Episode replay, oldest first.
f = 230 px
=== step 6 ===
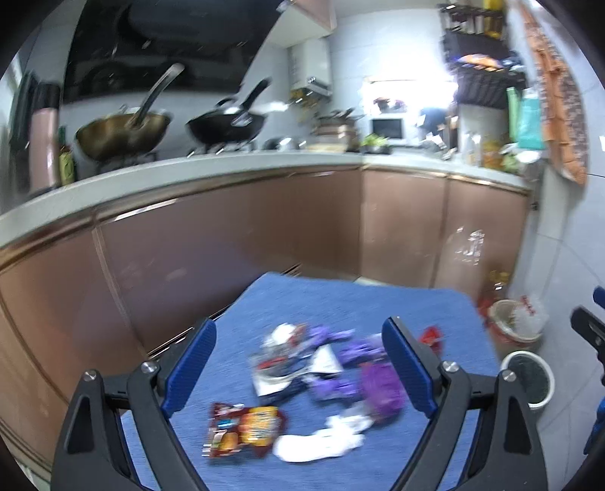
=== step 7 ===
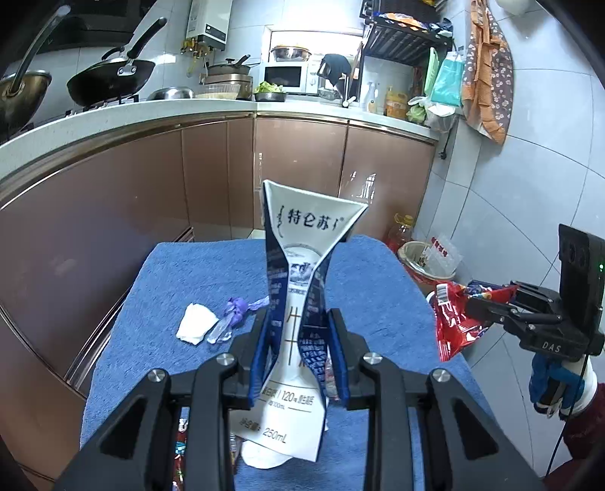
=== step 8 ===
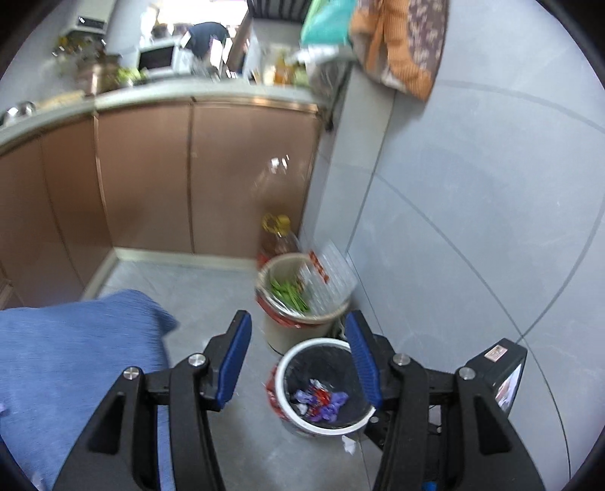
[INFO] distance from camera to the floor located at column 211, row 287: 37.8 inches
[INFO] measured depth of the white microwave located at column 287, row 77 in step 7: 48.8 inches
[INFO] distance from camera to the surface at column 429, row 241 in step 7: 39.5 inches
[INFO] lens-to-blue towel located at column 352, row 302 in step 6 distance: 20.4 inches
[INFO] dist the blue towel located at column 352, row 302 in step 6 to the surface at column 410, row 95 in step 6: 66.9 inches
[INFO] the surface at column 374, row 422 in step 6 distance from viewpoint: 9.6 inches
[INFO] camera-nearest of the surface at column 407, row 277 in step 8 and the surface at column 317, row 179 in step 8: The surface at column 407, row 277 in step 8
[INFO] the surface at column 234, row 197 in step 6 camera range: 21.1 inches
